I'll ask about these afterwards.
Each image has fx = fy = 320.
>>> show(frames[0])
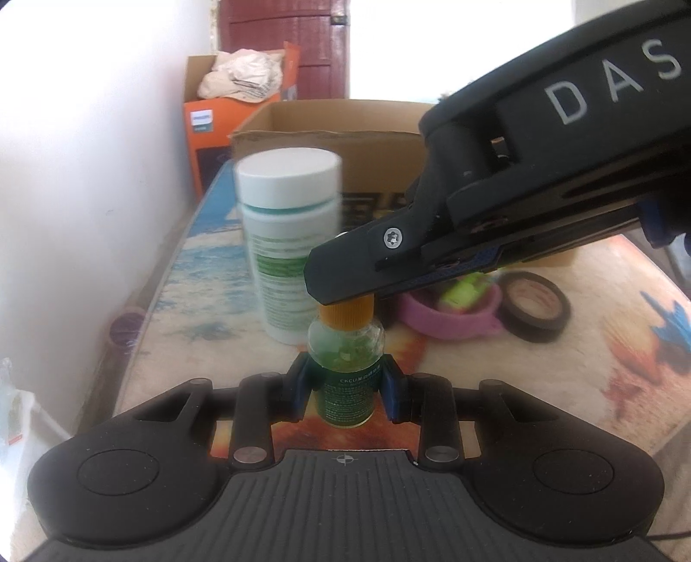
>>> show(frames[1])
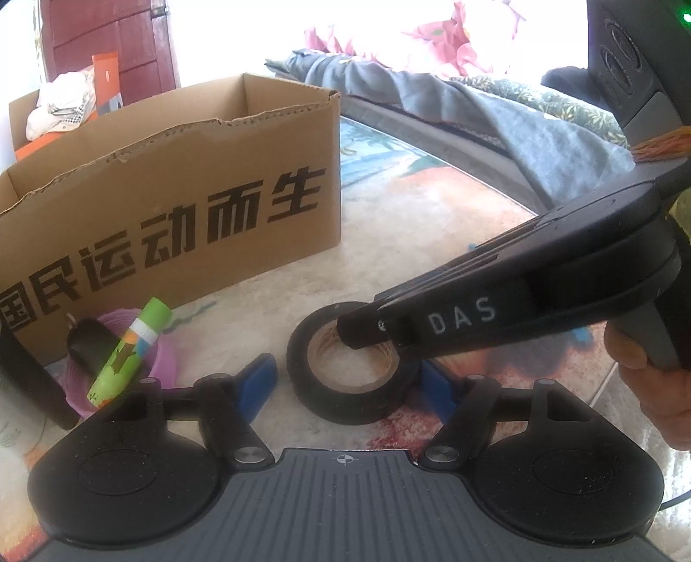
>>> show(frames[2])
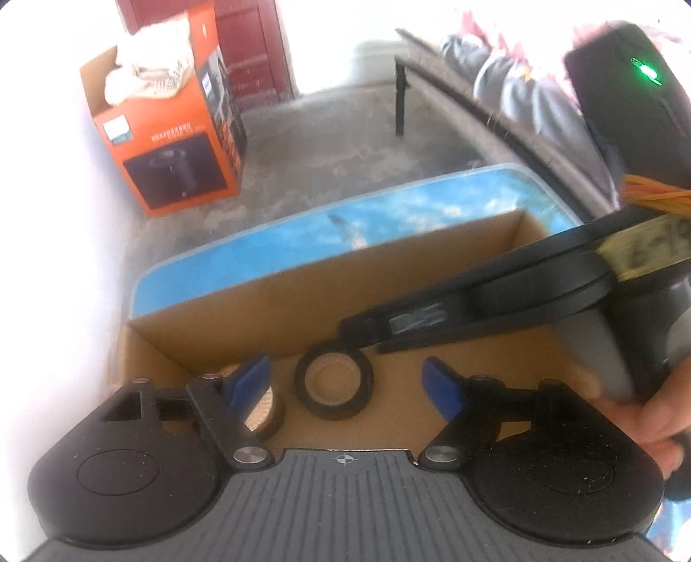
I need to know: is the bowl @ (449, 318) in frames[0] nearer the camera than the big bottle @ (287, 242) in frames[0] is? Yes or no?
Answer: No.
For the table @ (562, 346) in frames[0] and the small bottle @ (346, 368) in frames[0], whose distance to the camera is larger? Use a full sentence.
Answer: Seen from the camera, of the table @ (562, 346) in frames[0] and the small bottle @ (346, 368) in frames[0] the further one is the table.
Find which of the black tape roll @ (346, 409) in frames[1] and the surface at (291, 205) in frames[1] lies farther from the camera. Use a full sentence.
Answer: Of the black tape roll @ (346, 409) in frames[1] and the surface at (291, 205) in frames[1], the one with the larger depth is the surface at (291, 205) in frames[1].
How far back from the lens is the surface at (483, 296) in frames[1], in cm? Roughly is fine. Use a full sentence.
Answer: The depth at the surface at (483, 296) in frames[1] is 7 centimetres.
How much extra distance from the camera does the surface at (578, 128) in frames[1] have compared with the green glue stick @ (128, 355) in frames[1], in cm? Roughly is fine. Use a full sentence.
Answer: Measured from the camera, the surface at (578, 128) in frames[1] sits behind the green glue stick @ (128, 355) in frames[1] by 17 centimetres.
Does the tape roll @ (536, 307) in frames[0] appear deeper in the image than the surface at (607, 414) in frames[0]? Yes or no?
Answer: Yes.
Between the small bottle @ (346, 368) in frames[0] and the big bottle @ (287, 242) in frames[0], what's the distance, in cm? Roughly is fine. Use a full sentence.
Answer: The vector from the small bottle @ (346, 368) in frames[0] to the big bottle @ (287, 242) in frames[0] has a length of 6 centimetres.
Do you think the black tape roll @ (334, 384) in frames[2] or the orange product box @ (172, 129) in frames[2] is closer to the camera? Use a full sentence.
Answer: The nearer to the camera, of the black tape roll @ (334, 384) in frames[2] and the orange product box @ (172, 129) in frames[2], is the black tape roll.
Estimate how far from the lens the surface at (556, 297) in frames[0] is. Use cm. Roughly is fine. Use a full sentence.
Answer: The surface at (556, 297) in frames[0] appears at a camera distance of 21 centimetres.
